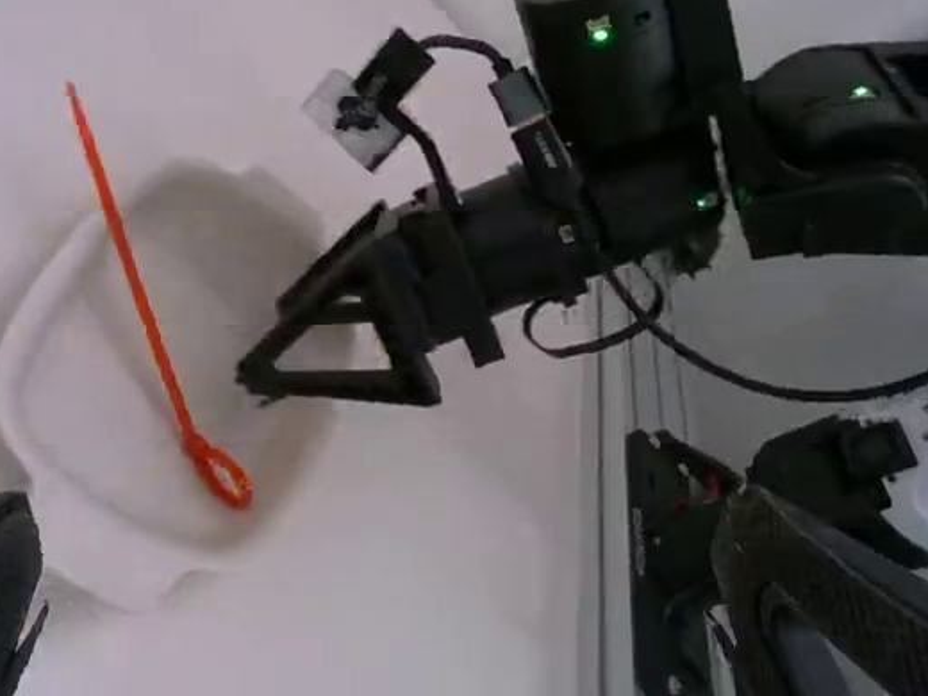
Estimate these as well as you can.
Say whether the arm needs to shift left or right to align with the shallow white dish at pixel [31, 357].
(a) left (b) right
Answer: (a)
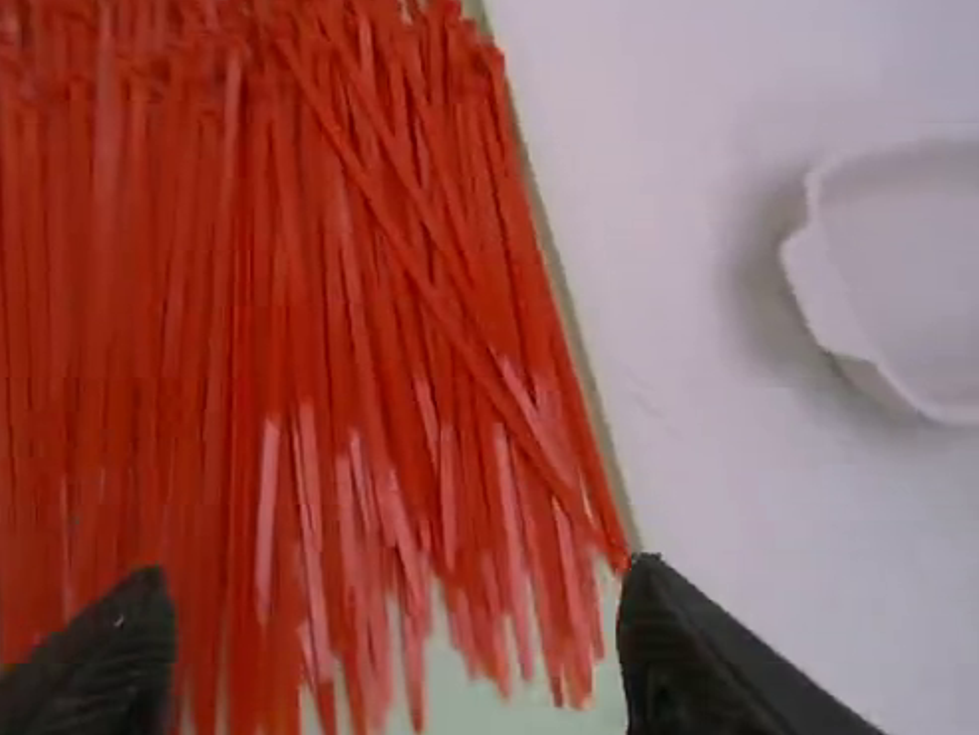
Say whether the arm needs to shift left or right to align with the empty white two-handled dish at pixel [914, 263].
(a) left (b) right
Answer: (b)
